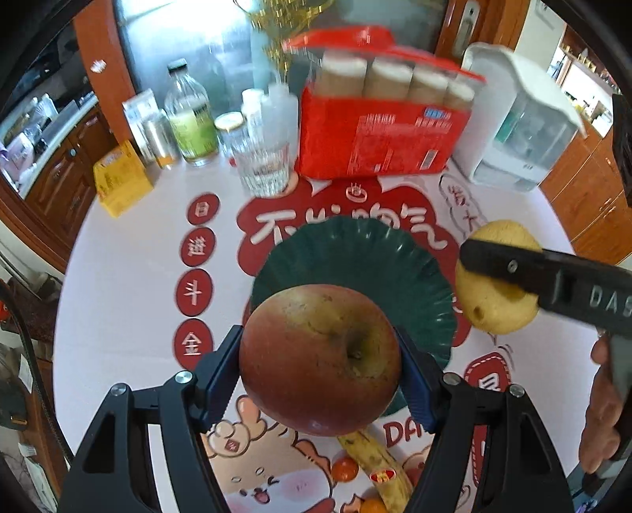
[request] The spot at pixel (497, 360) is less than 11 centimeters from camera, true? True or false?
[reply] False.
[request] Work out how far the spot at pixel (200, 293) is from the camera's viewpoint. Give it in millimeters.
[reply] Approximately 278 millimeters.
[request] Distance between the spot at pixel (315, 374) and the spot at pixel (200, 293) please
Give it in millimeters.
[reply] Straight line: 250 millimeters.
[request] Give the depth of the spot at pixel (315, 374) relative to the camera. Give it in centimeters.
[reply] Looks like 7.3 centimeters.
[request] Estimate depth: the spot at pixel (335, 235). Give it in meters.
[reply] Its depth is about 0.299 meters.
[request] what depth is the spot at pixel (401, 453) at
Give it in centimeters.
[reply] It's about 20.5 centimeters away.
